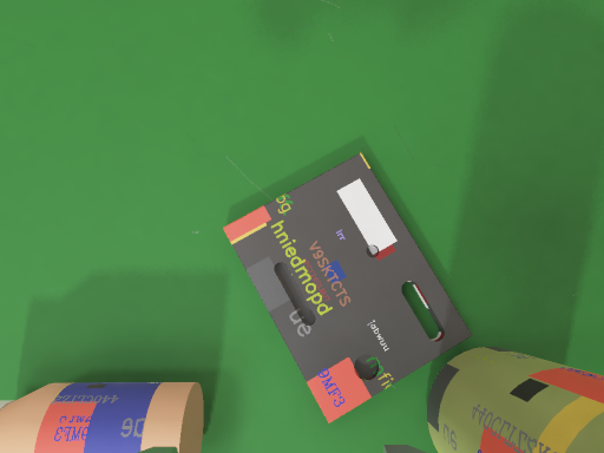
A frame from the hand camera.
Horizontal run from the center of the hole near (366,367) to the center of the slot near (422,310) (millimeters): 40
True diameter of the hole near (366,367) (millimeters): 12
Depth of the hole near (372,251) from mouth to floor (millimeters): 4
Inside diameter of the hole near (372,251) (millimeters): 7
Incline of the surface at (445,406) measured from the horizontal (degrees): 90
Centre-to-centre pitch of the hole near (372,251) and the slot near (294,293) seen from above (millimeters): 46
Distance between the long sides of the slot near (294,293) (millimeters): 7
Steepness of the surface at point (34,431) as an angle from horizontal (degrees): 24
